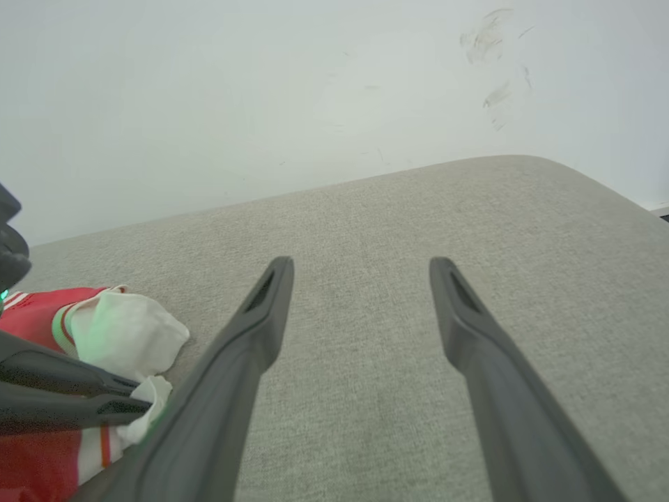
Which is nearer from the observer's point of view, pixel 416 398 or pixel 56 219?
pixel 416 398

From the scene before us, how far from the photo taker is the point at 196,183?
0.576m

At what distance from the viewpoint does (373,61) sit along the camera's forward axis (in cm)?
49.8

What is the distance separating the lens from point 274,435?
0.166 meters

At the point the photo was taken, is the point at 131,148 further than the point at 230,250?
Yes

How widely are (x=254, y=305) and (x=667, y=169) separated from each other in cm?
93.6

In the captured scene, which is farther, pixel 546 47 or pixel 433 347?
pixel 546 47

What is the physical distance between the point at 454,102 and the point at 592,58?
24.6 centimetres

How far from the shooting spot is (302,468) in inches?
6.01

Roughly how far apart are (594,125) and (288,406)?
0.720 metres

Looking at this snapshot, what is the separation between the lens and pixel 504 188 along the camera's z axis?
0.331m

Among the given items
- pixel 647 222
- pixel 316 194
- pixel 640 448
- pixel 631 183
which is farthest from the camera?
pixel 631 183

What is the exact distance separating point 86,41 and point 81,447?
0.523 m

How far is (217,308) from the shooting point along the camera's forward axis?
244 mm

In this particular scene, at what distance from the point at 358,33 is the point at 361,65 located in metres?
0.042

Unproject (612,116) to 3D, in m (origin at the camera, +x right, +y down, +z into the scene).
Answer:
(0.513, -0.249, 0.575)

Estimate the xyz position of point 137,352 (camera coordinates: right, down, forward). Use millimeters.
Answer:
(-110, 57, 194)

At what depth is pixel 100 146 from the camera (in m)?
0.530

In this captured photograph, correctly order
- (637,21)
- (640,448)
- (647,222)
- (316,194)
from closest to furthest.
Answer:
1. (640,448)
2. (647,222)
3. (316,194)
4. (637,21)

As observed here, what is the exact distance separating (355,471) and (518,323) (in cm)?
12.5

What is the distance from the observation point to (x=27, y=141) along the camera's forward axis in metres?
0.515

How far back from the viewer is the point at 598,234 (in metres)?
0.251

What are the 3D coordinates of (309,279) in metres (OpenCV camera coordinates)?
(-0.019, 0.021, 0.254)
